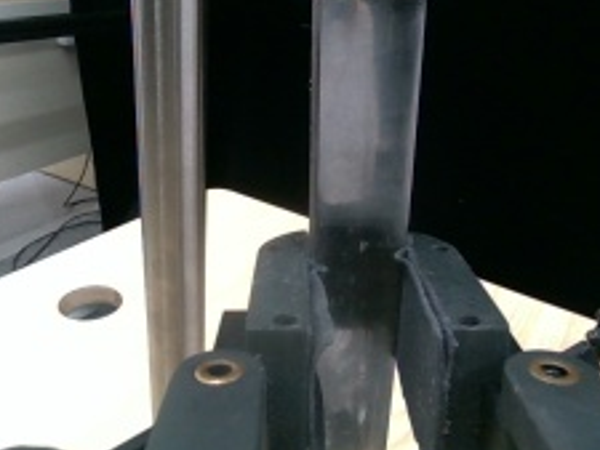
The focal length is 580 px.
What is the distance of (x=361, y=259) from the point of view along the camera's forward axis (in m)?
0.095

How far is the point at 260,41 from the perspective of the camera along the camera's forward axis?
1.078 m

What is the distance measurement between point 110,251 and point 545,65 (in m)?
0.605

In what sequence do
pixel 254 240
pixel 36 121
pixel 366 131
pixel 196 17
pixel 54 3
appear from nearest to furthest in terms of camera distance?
pixel 366 131
pixel 196 17
pixel 254 240
pixel 54 3
pixel 36 121

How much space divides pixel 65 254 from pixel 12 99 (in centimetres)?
114.5

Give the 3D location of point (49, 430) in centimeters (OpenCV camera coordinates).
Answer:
(-15.1, 12.4, 34.2)

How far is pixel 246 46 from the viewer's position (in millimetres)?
1097

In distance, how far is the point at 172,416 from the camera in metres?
0.061

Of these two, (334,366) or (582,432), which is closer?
(582,432)

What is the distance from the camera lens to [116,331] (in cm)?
42.9

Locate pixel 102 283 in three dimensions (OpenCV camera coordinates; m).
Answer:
(-0.166, 0.050, 0.484)

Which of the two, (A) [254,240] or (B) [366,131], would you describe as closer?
(B) [366,131]

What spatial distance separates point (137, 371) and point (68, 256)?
17.0cm

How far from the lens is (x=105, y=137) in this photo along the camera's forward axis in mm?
1345

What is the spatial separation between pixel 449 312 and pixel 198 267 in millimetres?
104

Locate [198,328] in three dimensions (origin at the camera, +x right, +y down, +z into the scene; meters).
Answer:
(-0.031, 0.032, 0.178)

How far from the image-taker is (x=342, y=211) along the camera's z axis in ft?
0.308

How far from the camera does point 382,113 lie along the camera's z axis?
0.299 feet

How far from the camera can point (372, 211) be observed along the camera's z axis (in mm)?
94

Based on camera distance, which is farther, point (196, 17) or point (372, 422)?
point (196, 17)

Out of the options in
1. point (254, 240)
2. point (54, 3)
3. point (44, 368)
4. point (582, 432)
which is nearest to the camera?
point (582, 432)
